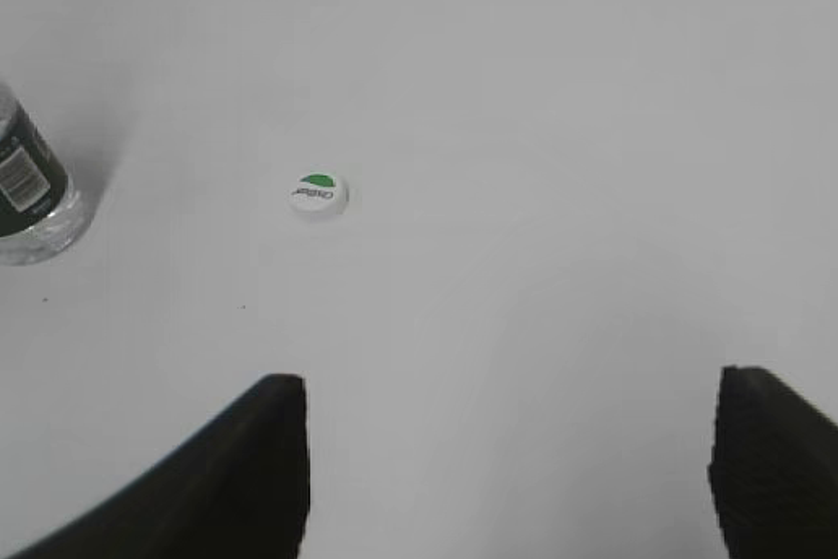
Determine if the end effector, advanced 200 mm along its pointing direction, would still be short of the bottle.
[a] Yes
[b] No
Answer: [a]
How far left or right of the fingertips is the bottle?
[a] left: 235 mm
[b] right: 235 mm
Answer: [a]
